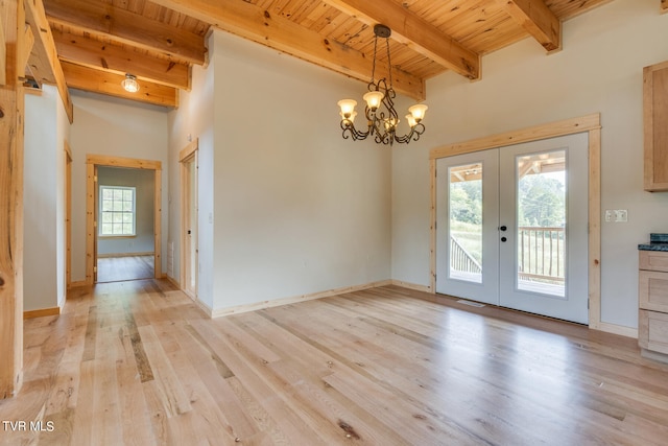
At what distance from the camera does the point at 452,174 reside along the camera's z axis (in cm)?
439

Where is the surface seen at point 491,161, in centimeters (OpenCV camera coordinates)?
(200, -79, 395)

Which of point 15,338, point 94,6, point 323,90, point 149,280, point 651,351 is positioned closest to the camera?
point 15,338

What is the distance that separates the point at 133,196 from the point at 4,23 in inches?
339

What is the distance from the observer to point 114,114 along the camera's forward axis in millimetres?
5605

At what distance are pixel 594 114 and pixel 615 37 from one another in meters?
0.73

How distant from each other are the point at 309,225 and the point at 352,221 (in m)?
0.78

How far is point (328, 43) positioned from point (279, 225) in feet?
7.55

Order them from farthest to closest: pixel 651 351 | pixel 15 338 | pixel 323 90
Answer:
pixel 323 90, pixel 651 351, pixel 15 338

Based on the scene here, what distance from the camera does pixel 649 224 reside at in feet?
9.25

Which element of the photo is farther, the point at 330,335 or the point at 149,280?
the point at 149,280

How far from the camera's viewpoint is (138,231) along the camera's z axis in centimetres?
952

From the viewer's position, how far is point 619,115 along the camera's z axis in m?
2.99

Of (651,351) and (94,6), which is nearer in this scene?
(651,351)

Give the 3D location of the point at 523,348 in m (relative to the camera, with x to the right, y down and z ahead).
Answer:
(1.65, 1.09, 2.69)

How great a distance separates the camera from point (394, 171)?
523 cm

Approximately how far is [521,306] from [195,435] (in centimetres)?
361

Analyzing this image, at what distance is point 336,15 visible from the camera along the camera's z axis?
130 inches

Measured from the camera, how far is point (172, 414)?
5.87 feet

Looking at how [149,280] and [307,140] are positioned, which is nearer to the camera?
[307,140]

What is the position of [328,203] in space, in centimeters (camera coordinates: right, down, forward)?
(-8, -29, 449)

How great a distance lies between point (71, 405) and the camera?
1.86m

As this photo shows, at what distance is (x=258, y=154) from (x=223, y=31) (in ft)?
4.60
